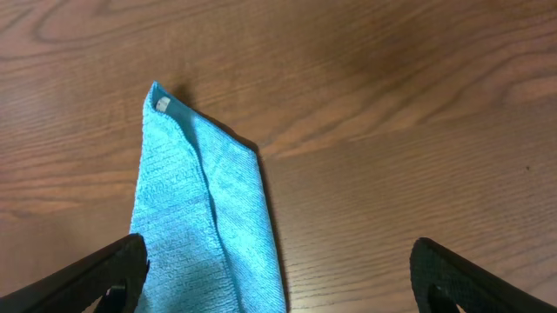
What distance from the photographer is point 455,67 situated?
27.0cm

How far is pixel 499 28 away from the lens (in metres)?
0.266

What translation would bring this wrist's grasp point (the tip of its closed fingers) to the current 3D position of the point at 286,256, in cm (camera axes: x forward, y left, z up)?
(18.7, -1.1, -6.7)

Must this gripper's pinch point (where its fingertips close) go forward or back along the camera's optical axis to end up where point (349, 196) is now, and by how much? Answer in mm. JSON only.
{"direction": "forward", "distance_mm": 182}

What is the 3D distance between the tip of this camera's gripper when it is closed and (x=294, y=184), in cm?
19.5

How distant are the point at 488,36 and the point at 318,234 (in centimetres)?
25.0

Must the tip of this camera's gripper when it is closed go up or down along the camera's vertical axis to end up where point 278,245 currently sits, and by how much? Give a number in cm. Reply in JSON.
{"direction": "down", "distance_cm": 5.6}

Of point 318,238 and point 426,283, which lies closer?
point 426,283

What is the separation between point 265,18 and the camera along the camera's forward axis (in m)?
0.315

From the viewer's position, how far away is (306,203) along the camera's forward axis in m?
0.284

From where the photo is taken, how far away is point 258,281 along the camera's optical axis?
0.890 ft

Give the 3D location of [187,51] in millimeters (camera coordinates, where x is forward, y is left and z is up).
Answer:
(330, 104, 122)

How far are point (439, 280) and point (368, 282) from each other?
21.0 centimetres

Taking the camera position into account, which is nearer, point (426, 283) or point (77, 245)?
point (426, 283)

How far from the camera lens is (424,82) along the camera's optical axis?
0.274 m

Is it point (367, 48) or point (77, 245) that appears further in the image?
point (77, 245)

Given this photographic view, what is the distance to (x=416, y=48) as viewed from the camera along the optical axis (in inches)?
10.98

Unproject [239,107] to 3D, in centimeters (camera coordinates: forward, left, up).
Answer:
(30.9, 4.0, 5.2)

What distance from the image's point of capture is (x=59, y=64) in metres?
0.367

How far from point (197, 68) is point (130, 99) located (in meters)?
0.092

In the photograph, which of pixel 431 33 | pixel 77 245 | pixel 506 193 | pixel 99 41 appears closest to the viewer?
pixel 506 193

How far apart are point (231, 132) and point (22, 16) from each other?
0.355 m

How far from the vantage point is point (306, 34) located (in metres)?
0.303

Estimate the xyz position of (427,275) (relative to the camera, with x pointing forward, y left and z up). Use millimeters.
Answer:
(82, -45, -35)

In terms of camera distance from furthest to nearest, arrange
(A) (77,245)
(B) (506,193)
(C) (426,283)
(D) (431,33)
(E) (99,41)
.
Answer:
(E) (99,41) → (A) (77,245) → (D) (431,33) → (B) (506,193) → (C) (426,283)

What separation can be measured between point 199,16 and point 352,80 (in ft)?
0.639

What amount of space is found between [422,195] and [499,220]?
0.219 feet
